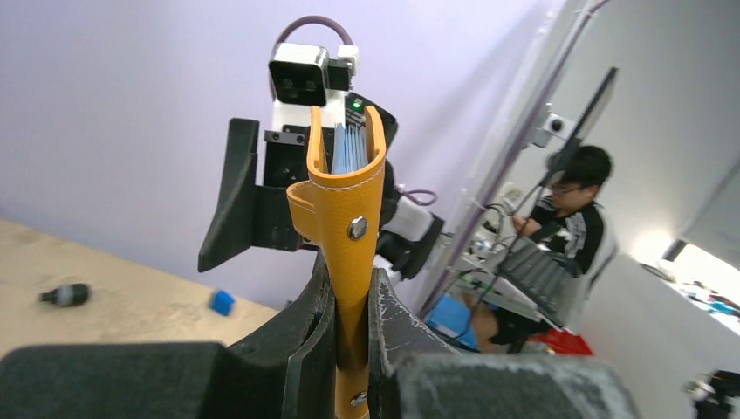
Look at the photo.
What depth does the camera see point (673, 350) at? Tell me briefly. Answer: Estimated at 2.22 meters.
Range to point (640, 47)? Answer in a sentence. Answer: I'd estimate 2.18 meters.
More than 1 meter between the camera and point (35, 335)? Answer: no
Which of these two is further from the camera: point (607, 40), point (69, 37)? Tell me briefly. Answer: point (607, 40)
